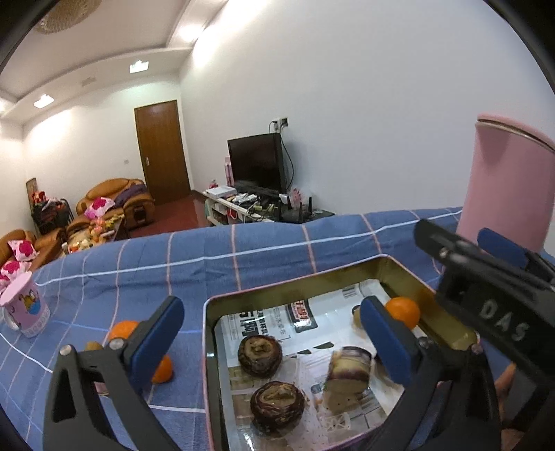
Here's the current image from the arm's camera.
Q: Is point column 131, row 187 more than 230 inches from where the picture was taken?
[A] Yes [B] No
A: [B] No
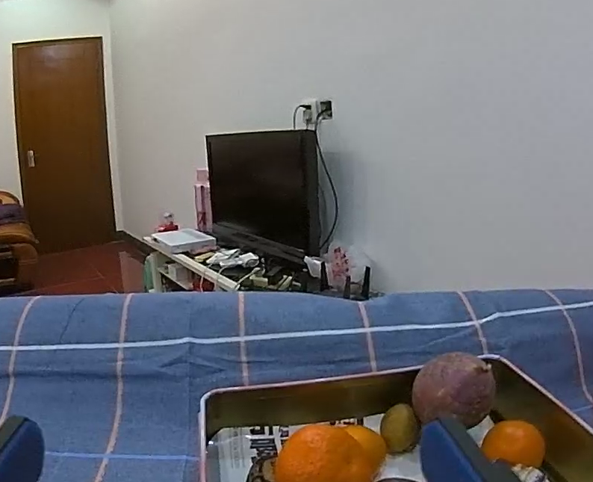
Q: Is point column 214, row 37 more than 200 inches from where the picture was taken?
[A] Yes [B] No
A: [B] No
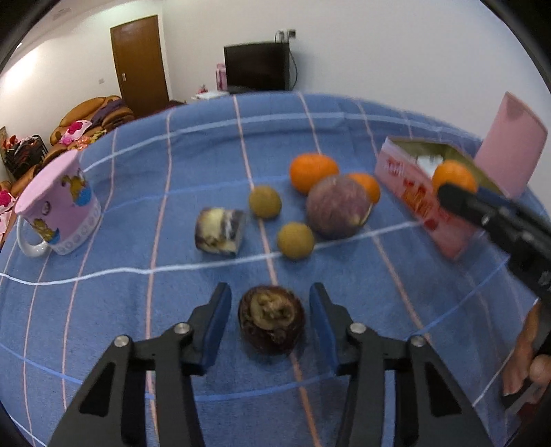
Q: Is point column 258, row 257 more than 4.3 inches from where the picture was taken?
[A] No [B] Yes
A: [B] Yes
